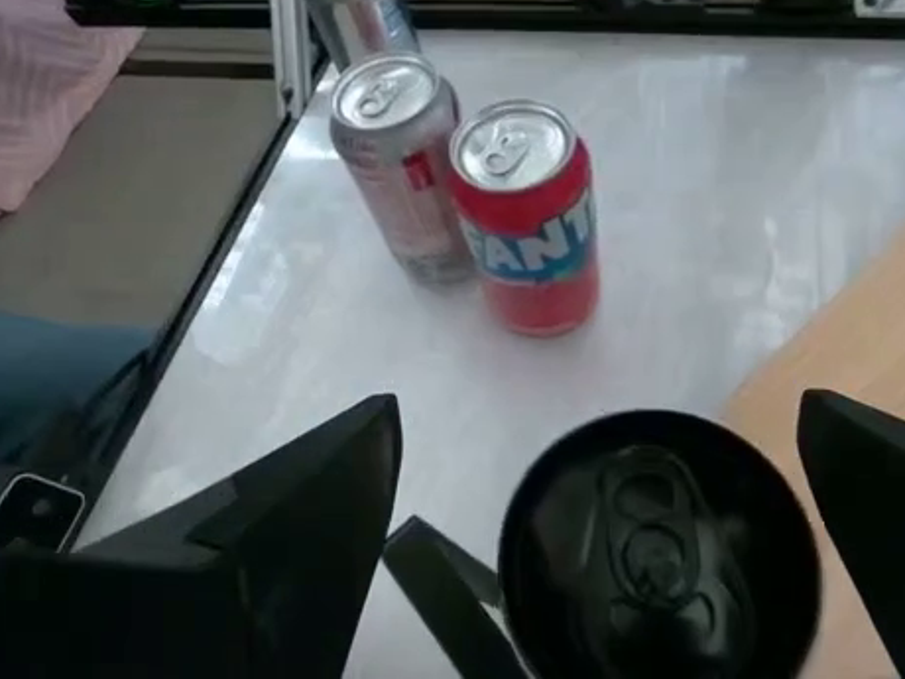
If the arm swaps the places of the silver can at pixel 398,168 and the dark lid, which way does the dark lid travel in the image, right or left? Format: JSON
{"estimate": "left"}
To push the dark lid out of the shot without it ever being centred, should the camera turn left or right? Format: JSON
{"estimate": "left"}
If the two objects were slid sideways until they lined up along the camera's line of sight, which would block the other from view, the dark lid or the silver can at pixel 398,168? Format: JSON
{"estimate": "the dark lid"}
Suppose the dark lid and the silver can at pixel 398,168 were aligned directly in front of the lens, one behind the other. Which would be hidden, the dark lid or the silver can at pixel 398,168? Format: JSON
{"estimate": "the silver can"}
